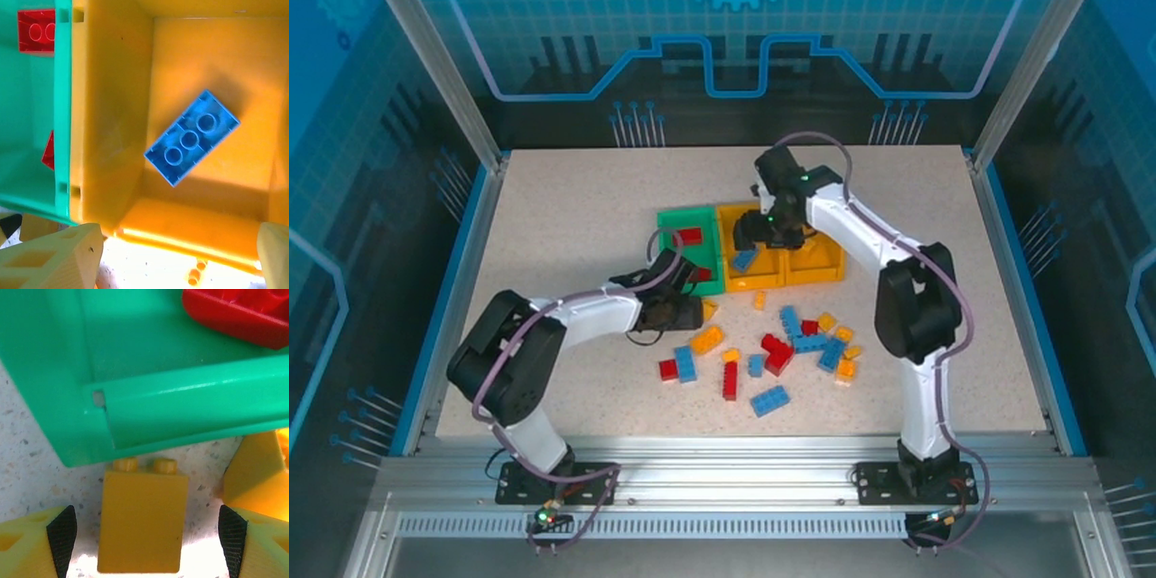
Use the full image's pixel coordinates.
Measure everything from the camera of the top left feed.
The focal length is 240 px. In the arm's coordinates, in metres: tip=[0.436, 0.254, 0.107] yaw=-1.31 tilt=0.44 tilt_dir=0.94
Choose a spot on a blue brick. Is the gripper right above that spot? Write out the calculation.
Blue brick: at (192, 137)
Where the gripper would land: (213, 177)
Gap right in the image ≈ -0.012 m
Gap up in the image ≈ 0.033 m
Image right, in the arm's axes = (cos(yaw), sin(yaw)) = (cos(-1.31), sin(-1.31)) = (0.258, -0.966)
Image up, in the arm's axes = (-sin(yaw), cos(yaw)) = (0.966, 0.258)
Move = gap right × image right + gap up × image up = -0.012 × (0.258, -0.966) + 0.033 × (0.966, 0.258) = (0.029, 0.020) m
Goal = tip + move = (0.436, 0.254) + (0.029, 0.020) = (0.465, 0.274) m
Length of the move = √(0.029² + 0.020²) = 0.035 m
Lined up (within 0.02 m)? 0.035 ≥ 0.02, so no
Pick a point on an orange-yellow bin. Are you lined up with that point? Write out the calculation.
Orange-yellow bin: at (109, 120)
Where the gripper would land: (213, 177)
Gap right in the image ≈ -0.053 m
Gap up in the image ≈ 0.044 m
Image right, in the arm's axes = (cos(yaw), sin(yaw)) = (cos(-1.31), sin(-1.31)) = (0.258, -0.966)
Image up, in the arm's axes = (-sin(yaw), cos(yaw)) = (0.966, 0.258)
Move = gap right × image right + gap up × image up = -0.053 × (0.258, -0.966) + 0.044 × (0.966, 0.258) = (0.029, 0.063) m
Goal = tip + move = (0.436, 0.254) + (0.029, 0.063) = (0.465, 0.317) m
Length of the move = √(0.029² + 0.063²) = 0.069 m
Lined up (within 0.02 m)? 0.069 ≥ 0.02, so no
